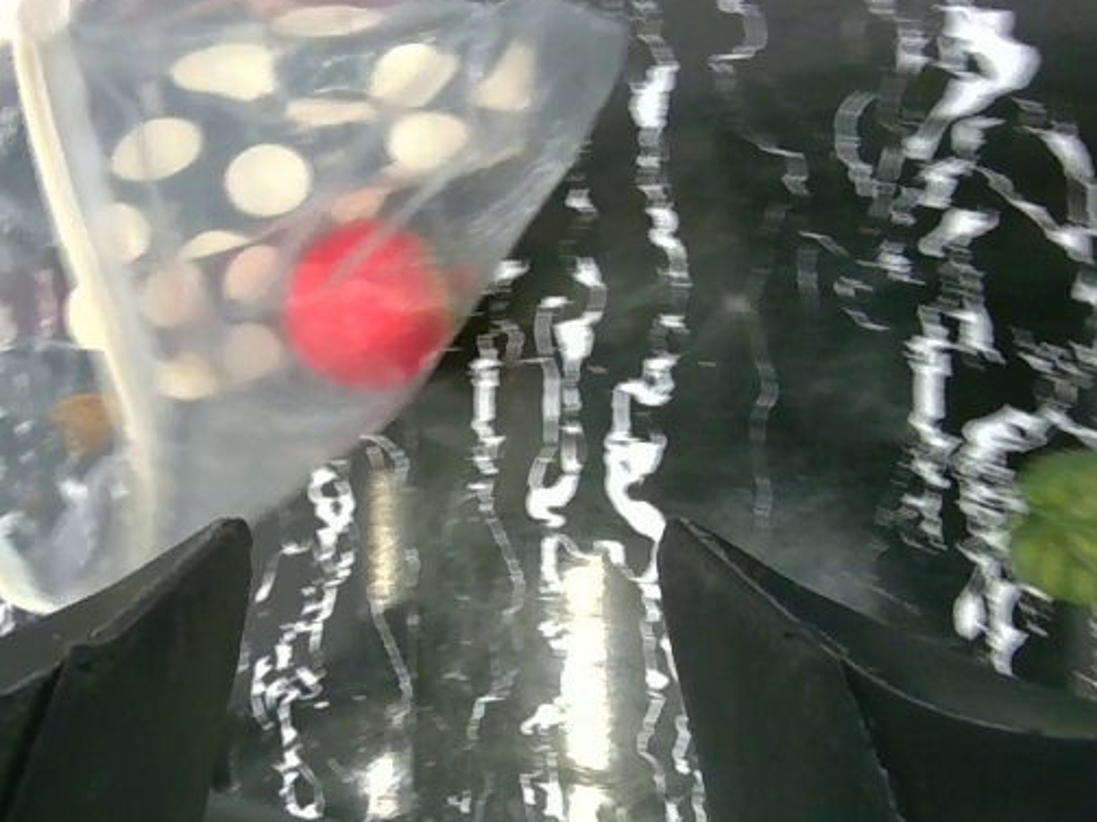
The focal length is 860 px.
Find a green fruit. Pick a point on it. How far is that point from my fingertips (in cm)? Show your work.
Where the fingertips would meet: at (452, 541), depth ~ 14.9 cm
Green fruit: at (1080, 546), depth ~ 28.8 cm
Forward = object depth - fingertip depth = 28.8 - 14.9 = 13.9 cm
Right of the fingertips ~ 21.3 cm
Down from the fingertips ~ 2.0 cm
Straight-line distance = sqrt(forward**2 + right**2 + down**2) = sqrt(13.9**2 + 21.3**2 + 2.0**2) = 25.5 cm
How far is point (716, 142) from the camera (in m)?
0.36
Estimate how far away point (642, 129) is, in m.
0.38
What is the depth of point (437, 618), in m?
0.43
